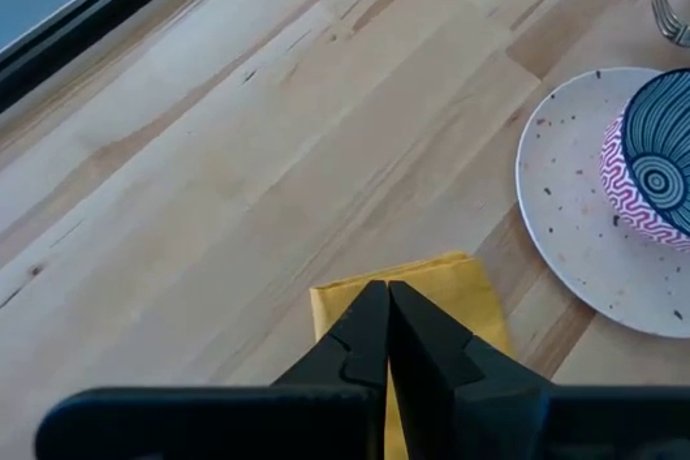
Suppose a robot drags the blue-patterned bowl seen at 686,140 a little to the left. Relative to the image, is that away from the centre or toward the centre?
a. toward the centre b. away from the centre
a
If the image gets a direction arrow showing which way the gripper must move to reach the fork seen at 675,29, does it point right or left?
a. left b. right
b
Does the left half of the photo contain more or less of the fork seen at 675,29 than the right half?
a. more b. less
b
